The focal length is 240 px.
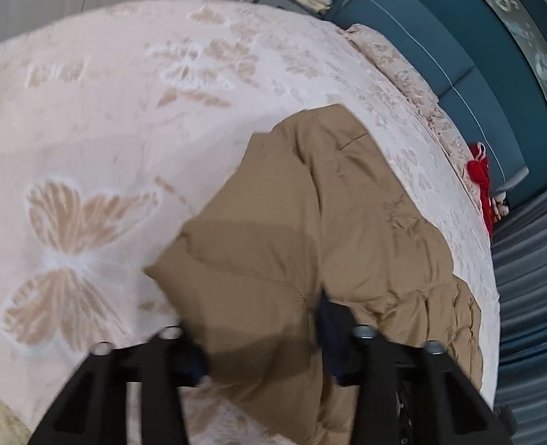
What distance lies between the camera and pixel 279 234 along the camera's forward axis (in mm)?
126

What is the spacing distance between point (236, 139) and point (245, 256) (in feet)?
0.466

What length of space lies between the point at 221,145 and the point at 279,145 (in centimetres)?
6.5

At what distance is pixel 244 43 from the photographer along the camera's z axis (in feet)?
1.058

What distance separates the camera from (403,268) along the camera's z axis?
17.6 cm

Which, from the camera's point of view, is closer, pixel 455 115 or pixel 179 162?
pixel 179 162

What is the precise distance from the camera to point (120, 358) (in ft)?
0.203

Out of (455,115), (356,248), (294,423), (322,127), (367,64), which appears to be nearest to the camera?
(294,423)

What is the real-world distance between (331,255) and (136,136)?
0.167 m

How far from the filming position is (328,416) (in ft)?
0.342

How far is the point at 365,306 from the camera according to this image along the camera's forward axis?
0.149 metres

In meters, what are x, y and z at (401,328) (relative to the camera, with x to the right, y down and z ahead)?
(0.102, 0.083, 0.159)

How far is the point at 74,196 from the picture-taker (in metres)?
0.115

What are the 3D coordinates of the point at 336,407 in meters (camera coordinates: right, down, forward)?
(0.037, 0.106, 0.106)

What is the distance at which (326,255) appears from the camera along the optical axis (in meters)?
0.140

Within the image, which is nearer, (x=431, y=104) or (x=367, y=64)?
(x=367, y=64)

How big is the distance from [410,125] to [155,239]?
0.952m

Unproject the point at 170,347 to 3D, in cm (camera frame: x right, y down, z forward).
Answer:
(-3.5, 4.2, 6.9)

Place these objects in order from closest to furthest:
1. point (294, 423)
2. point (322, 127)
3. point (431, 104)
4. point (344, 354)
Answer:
1. point (344, 354)
2. point (294, 423)
3. point (322, 127)
4. point (431, 104)

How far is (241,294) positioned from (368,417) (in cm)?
7.6

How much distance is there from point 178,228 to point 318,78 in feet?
1.398

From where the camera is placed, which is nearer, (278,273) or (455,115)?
(278,273)

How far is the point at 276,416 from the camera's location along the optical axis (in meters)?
0.098
